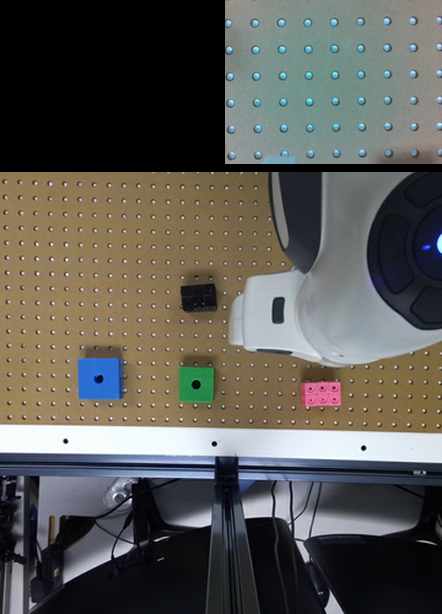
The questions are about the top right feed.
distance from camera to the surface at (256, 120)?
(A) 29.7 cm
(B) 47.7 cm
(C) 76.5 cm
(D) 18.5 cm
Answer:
(A) 29.7 cm
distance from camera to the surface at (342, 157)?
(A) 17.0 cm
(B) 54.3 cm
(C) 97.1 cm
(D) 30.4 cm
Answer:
(D) 30.4 cm
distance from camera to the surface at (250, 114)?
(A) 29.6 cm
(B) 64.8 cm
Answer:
(A) 29.6 cm
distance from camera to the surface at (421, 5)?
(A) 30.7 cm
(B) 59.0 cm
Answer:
(A) 30.7 cm
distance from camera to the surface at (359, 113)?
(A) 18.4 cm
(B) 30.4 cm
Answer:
(B) 30.4 cm
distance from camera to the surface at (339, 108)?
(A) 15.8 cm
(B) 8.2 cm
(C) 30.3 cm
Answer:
(C) 30.3 cm
